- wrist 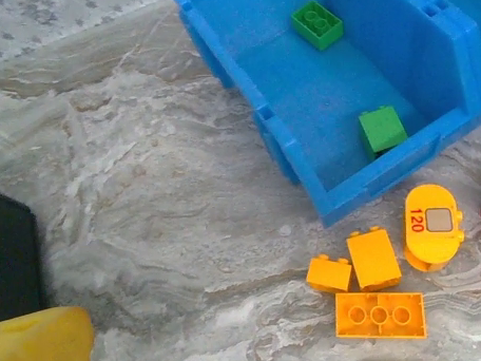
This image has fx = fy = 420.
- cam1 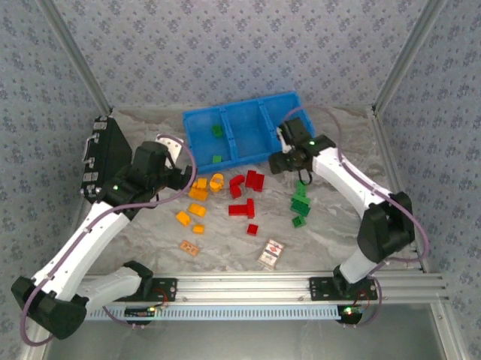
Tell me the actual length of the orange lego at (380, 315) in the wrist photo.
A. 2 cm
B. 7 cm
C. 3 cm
B. 7 cm
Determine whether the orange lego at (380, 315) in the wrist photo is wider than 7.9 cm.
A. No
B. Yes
A. No
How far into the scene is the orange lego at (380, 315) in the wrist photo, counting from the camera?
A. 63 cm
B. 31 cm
B. 31 cm
